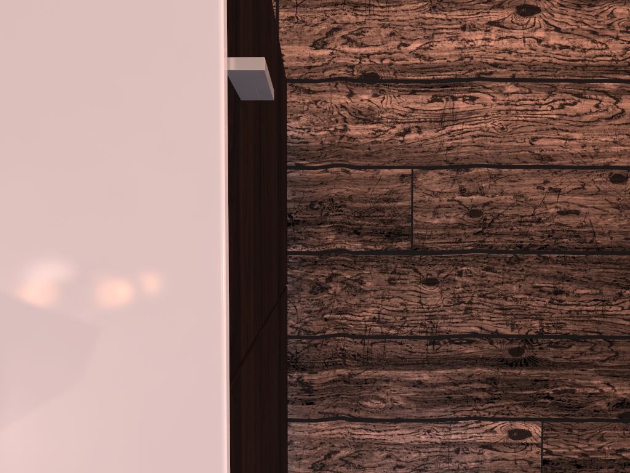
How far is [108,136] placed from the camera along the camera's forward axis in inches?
11.5

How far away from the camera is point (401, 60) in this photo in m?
1.23

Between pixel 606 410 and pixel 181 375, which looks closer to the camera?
pixel 181 375

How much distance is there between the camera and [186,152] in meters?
0.29

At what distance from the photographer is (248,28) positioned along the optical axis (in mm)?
424

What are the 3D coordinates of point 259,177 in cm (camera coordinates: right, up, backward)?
(-5, 8, -51)

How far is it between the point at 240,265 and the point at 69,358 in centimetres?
12

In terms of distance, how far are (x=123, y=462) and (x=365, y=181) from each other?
0.99 m

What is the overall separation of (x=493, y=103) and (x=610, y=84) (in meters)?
0.26

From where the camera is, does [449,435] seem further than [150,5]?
Yes

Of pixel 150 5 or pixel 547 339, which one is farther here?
pixel 547 339

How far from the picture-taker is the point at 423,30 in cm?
123

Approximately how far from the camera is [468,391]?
49.4 inches

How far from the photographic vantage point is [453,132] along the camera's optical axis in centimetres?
123

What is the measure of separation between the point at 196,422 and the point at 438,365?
3.35 feet

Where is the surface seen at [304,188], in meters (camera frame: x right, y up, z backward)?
(-0.02, 0.16, -1.23)

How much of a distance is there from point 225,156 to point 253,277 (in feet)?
0.56

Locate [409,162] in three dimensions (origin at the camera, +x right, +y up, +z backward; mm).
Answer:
(212, 214, -1225)

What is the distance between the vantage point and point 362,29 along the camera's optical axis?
1.23 metres

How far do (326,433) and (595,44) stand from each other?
107 centimetres

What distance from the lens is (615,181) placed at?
123cm
